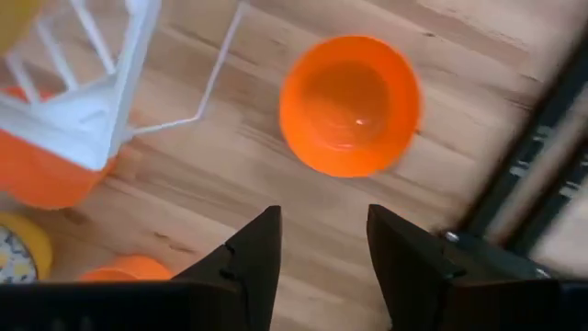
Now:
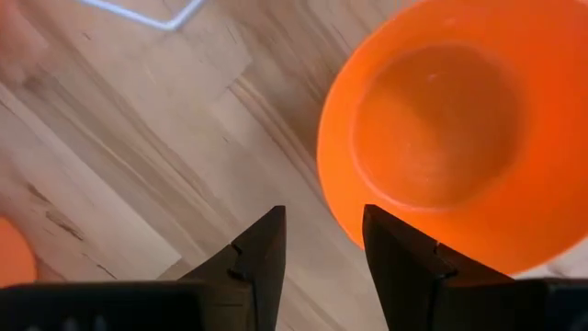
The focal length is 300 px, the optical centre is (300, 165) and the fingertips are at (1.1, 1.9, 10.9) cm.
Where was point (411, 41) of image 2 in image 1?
[317, 69]
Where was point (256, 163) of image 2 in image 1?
[267, 164]
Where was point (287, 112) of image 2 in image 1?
[273, 132]
